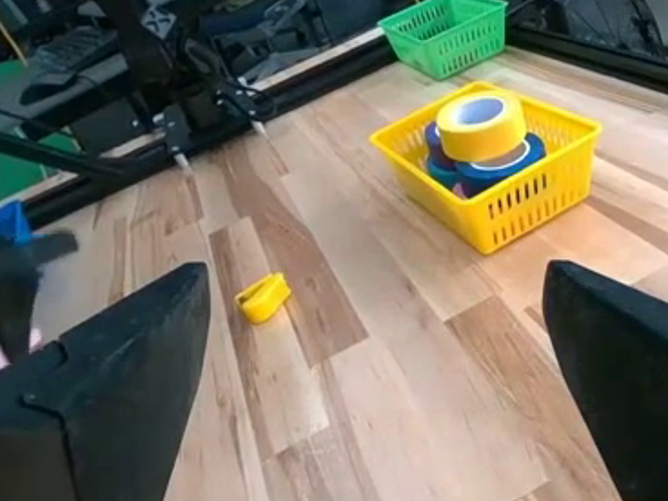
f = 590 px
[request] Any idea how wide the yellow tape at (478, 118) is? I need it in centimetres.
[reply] 6
